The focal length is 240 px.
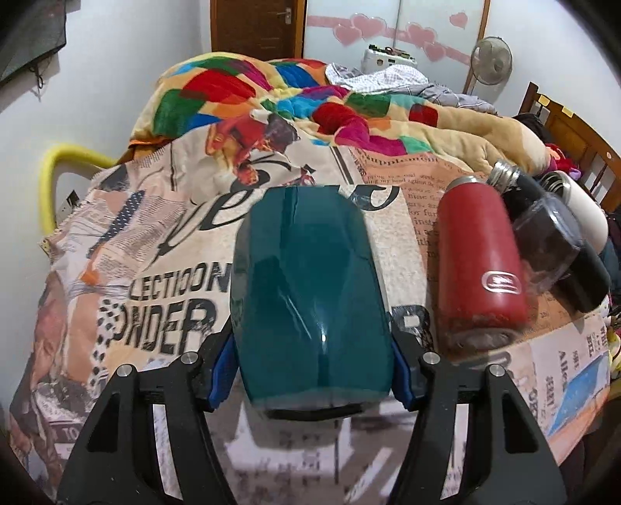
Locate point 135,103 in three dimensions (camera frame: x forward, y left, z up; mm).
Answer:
(965, 1103, 918)

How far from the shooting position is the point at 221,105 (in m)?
0.387

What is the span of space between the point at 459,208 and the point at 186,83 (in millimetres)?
602

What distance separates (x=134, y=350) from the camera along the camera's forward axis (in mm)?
153

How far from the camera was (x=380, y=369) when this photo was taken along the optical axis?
70 mm

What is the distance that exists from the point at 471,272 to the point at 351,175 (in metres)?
0.292

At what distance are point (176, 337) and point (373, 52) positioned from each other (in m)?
1.798

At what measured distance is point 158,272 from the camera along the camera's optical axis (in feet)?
0.604

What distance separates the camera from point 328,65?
721mm

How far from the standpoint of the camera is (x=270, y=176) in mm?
307

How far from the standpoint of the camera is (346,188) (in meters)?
0.210

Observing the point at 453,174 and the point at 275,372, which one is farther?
the point at 453,174

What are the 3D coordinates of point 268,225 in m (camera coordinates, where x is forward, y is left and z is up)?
(0.095, 0.017, 0.010)

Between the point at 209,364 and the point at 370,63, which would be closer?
the point at 209,364

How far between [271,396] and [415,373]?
0.047 metres

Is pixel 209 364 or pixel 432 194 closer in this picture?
pixel 209 364

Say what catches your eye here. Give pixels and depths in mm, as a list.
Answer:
- teal cup (311, 295): 75 mm

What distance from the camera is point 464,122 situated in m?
0.481
